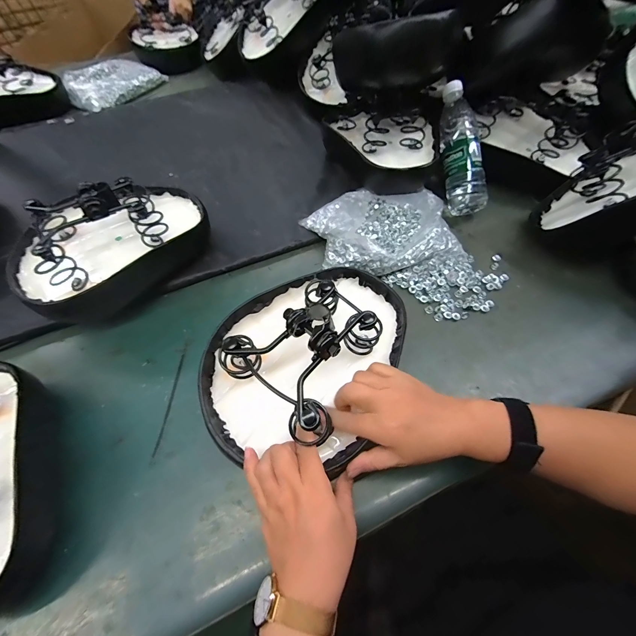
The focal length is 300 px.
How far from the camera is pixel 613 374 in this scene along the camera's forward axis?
415mm

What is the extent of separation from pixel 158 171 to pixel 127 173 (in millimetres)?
64

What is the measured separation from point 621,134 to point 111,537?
82.0cm

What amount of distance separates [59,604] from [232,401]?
253 millimetres

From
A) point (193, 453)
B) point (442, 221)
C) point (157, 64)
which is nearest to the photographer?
point (193, 453)

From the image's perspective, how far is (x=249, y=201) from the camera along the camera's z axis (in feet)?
1.945

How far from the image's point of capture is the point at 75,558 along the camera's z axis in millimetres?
325

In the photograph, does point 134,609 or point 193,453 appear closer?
point 134,609

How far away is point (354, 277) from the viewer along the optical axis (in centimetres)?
43.8

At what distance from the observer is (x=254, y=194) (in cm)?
60.7

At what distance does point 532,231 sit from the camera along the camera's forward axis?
509mm

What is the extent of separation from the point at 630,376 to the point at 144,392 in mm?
671

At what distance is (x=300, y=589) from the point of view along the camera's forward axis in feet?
0.774

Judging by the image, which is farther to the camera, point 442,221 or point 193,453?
point 442,221

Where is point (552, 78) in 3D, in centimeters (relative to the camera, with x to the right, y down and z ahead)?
(52.1, -53.2, 67.1)

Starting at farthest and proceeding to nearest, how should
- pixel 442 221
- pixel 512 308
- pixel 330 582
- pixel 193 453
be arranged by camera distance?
pixel 442 221 → pixel 512 308 → pixel 193 453 → pixel 330 582

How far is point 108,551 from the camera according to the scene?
32.9cm

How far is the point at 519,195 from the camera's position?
590 millimetres

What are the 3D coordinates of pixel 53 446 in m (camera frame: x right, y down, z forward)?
(-0.331, 0.161, 0.377)

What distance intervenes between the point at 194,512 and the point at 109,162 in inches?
28.51

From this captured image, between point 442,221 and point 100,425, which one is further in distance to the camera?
point 442,221

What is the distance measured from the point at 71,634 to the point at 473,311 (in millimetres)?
601

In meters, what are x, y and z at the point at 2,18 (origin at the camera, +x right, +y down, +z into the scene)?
(-1.382, -1.312, 1.324)
